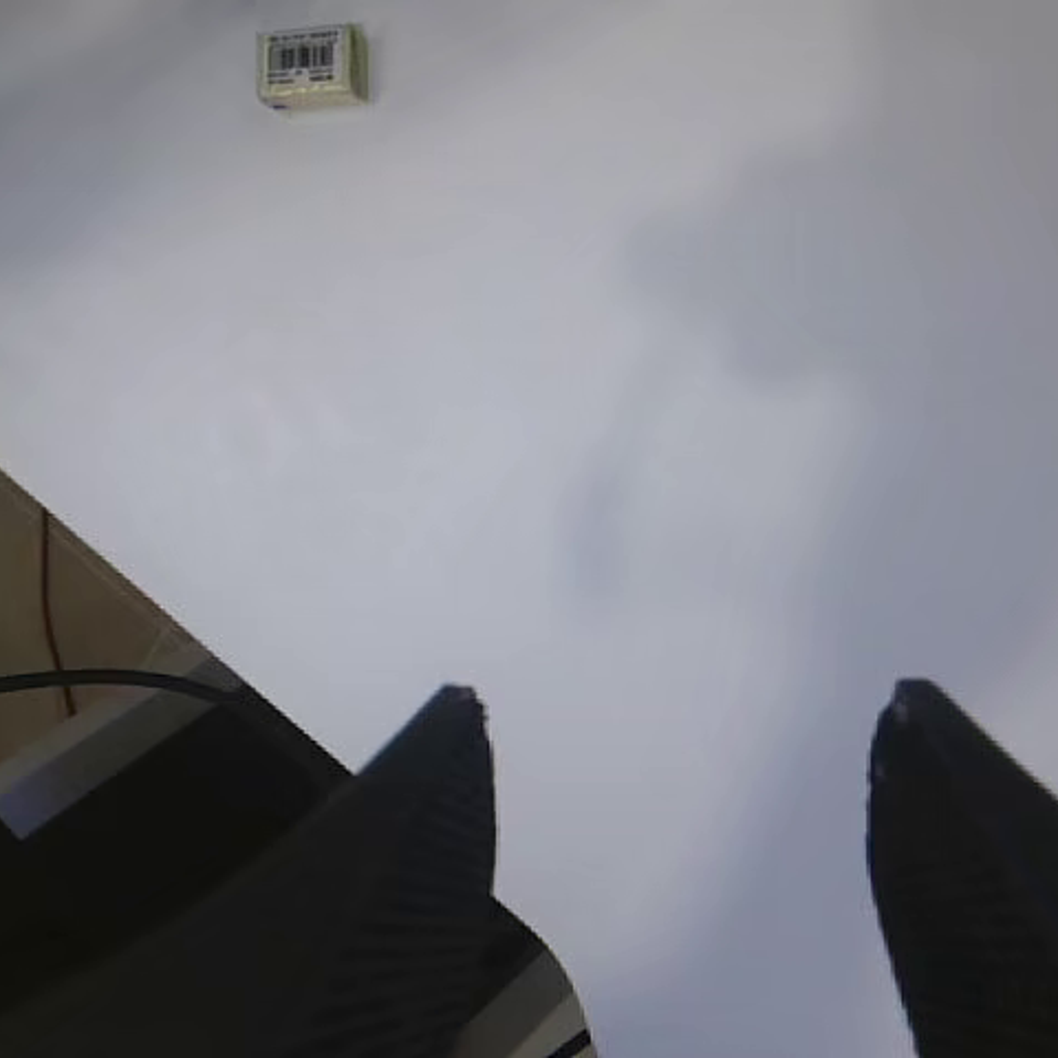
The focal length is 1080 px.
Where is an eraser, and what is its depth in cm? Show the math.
Pixel: (311, 62)
Endpoints: (259, 75), (366, 62)
Span in pixels = √((366 - 259)² + (75 - 62)²) = 108 px
Physical span ≈ 3.4 cm
Depth = focal length · physical span / span in pixels = 1080 · 3.4 / 108 = 34.0 cm
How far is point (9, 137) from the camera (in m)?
0.382
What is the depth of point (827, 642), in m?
0.323
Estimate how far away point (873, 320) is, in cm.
32.4
